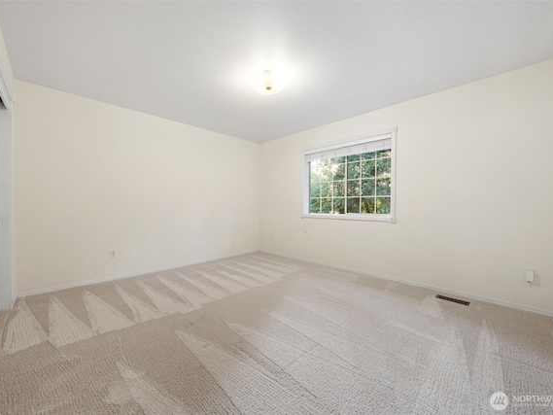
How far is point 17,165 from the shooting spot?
2474 mm

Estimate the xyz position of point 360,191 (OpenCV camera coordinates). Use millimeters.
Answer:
(1351, -253, 3802)

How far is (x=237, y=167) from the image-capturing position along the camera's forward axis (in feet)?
15.7

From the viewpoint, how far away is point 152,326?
77.7 inches

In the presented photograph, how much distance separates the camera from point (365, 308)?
7.89 ft

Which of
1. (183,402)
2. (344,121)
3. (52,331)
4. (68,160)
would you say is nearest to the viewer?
(183,402)

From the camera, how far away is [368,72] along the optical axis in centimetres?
246

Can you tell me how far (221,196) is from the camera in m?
4.49

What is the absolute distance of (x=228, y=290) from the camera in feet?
9.37

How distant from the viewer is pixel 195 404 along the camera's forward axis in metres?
1.21

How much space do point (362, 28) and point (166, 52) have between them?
171 centimetres

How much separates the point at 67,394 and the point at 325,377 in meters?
1.49

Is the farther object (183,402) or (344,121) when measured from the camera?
(344,121)

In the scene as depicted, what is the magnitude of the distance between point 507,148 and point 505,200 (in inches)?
21.6

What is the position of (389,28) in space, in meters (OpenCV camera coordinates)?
(0.89, -1.42, 1.86)

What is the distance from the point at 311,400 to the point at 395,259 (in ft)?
8.23

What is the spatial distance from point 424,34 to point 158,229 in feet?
13.0

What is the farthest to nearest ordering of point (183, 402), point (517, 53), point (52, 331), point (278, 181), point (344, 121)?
point (278, 181) → point (344, 121) → point (517, 53) → point (52, 331) → point (183, 402)

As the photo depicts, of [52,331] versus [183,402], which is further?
[52,331]

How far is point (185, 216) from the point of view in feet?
12.9

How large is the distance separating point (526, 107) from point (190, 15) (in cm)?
327

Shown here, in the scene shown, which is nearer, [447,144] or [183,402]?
[183,402]

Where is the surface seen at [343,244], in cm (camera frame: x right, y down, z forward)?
(109, 61, 382)
